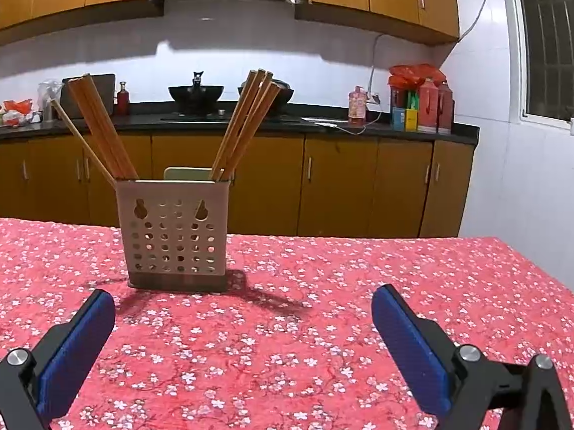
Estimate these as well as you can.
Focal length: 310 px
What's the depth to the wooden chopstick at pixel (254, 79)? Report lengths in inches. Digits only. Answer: 10.8
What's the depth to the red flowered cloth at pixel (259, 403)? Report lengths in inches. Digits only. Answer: 8.6
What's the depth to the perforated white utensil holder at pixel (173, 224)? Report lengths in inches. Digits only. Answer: 13.8
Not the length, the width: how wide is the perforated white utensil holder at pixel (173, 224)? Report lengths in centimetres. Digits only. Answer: 12.6
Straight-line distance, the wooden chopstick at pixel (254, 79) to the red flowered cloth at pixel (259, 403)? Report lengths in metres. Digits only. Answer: 0.287
